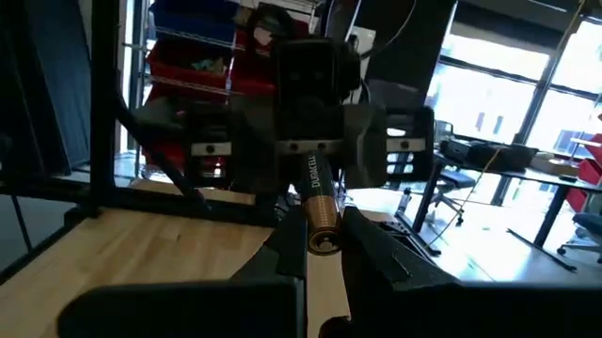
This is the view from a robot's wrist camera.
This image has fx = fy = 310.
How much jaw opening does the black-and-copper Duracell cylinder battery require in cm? 1.1
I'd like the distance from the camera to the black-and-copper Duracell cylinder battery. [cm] 11.0
